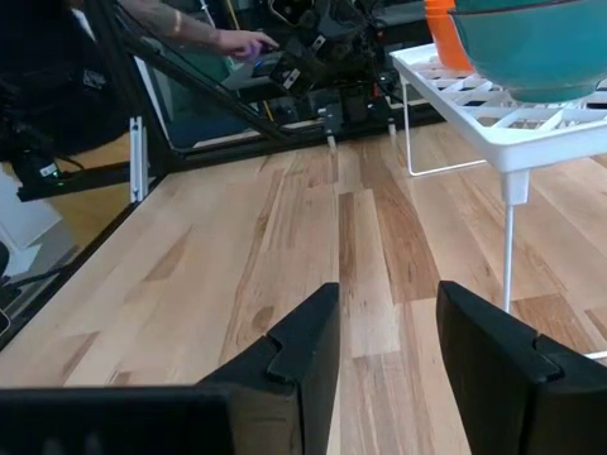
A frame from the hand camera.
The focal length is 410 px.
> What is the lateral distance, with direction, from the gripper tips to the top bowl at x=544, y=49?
right 8.3 centimetres
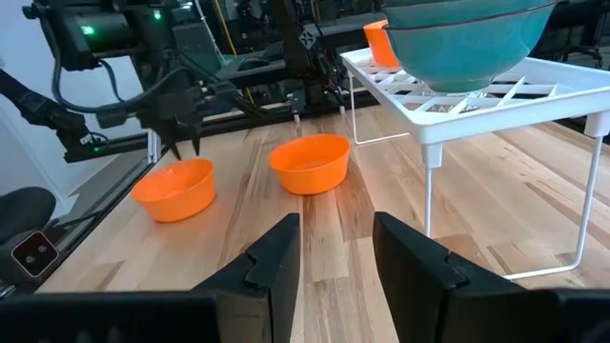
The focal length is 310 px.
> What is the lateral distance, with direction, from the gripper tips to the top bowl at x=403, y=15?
right 5.3 centimetres
